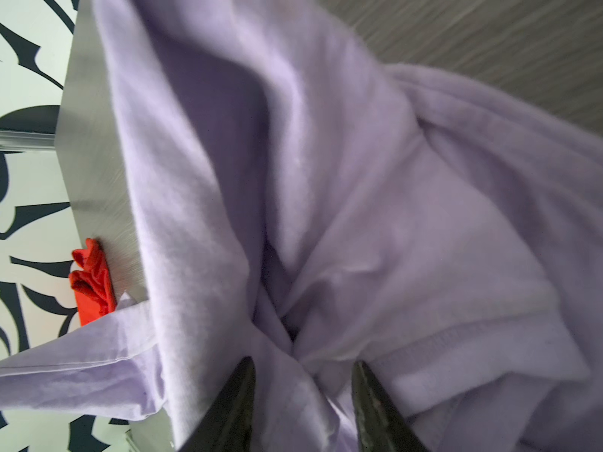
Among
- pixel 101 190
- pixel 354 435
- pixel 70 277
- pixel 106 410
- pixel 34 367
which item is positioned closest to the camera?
pixel 354 435

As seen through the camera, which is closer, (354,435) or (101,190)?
(354,435)

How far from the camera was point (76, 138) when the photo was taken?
0.47 metres

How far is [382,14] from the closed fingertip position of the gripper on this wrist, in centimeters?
13.4

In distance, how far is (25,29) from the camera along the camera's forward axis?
0.40 m

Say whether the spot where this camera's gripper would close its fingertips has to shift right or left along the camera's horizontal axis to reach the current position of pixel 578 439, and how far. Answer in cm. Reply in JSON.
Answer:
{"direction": "right", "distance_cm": 9.1}

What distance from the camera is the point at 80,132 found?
44.6cm

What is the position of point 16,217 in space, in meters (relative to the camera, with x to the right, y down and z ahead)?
(-0.674, -0.020, 0.601)

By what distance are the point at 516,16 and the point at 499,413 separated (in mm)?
113

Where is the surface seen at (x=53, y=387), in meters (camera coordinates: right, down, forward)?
(-0.303, 0.185, 0.308)

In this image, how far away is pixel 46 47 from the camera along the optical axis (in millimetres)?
431

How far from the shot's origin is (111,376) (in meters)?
0.33

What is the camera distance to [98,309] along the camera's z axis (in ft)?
1.58

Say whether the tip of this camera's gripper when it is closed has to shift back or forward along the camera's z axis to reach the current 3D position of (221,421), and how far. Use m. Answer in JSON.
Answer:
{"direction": "back", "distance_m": 0.029}

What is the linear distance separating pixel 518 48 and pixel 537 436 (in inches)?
4.74

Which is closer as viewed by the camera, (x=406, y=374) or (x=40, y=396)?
(x=406, y=374)

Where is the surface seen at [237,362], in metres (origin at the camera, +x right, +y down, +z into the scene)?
(-0.022, 0.045, 0.088)

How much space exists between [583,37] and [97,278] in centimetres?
62.4

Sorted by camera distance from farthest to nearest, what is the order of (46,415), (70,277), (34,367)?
(46,415)
(70,277)
(34,367)

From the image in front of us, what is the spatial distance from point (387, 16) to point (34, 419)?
0.92 metres

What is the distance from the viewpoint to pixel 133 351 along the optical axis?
327 mm

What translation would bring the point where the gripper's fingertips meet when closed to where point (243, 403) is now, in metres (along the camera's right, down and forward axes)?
(-0.017, -0.001, -0.018)

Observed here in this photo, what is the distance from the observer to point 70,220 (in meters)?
0.67

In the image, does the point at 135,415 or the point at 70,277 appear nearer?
the point at 135,415

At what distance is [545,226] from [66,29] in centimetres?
63.5

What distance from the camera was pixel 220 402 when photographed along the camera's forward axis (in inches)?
2.79

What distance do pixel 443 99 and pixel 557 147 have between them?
34 mm
